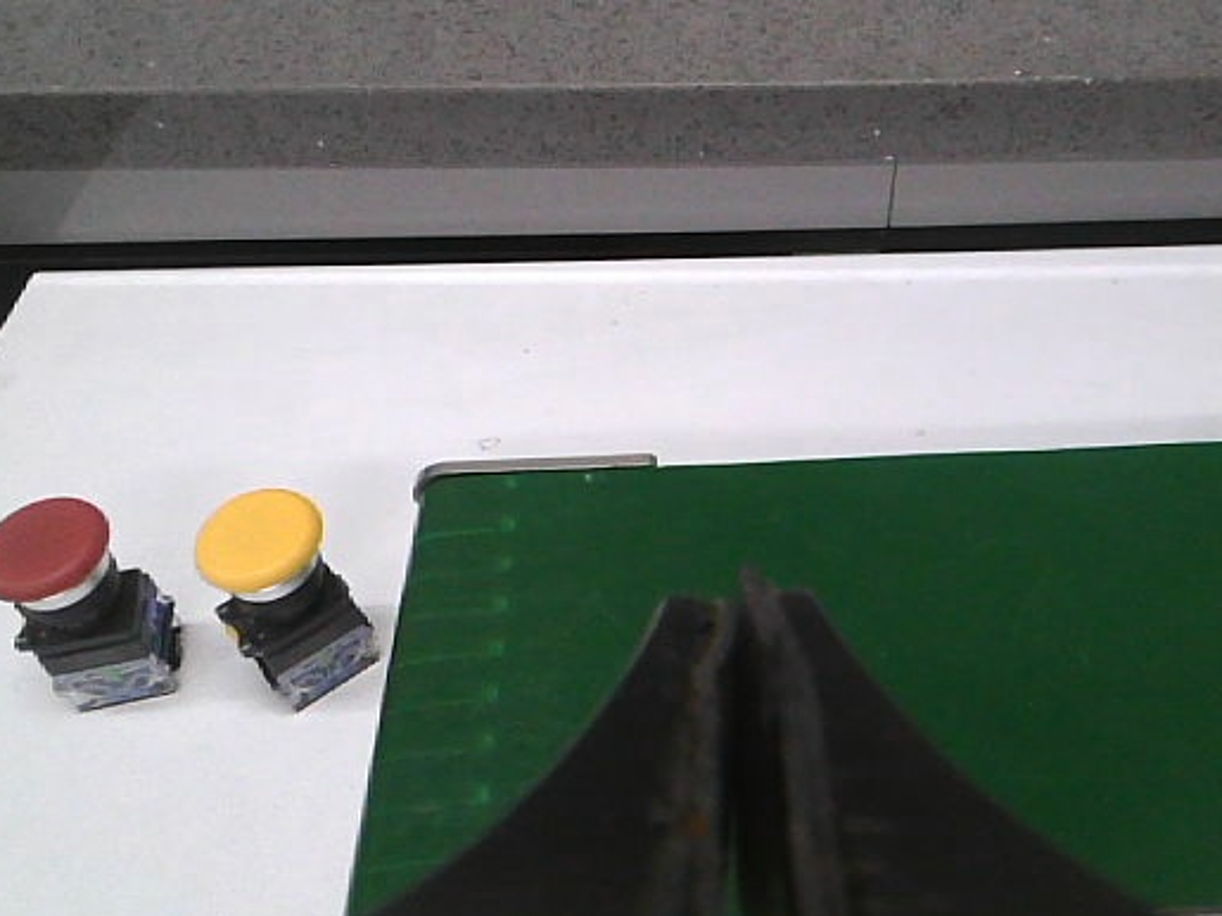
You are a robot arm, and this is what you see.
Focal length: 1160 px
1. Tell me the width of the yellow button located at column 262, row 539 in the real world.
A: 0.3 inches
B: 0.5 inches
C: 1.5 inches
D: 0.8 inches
C
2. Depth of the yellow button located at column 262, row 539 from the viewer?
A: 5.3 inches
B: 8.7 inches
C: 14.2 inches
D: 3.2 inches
C
